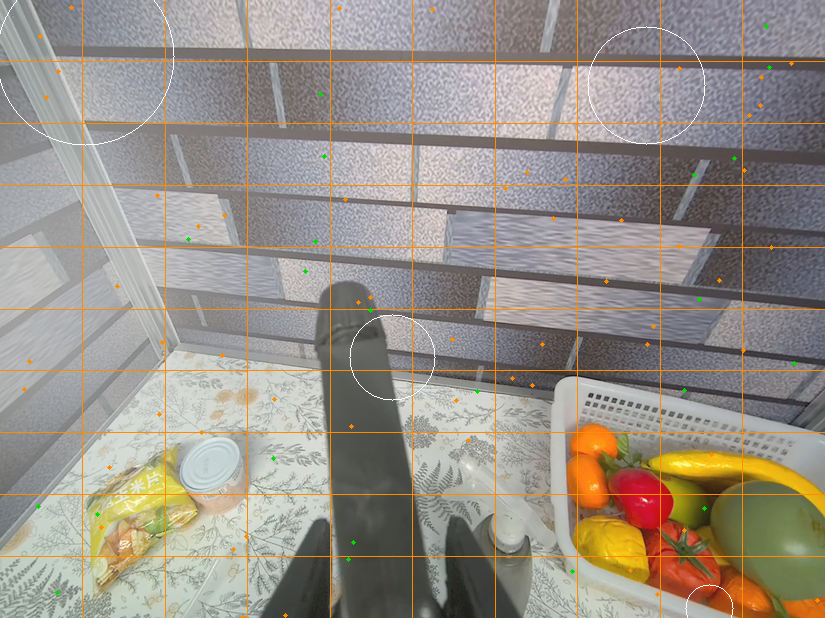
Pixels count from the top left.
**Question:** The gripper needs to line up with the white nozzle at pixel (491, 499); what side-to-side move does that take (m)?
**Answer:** right 0.090 metres

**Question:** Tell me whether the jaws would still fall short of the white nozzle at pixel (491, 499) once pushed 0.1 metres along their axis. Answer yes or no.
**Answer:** yes

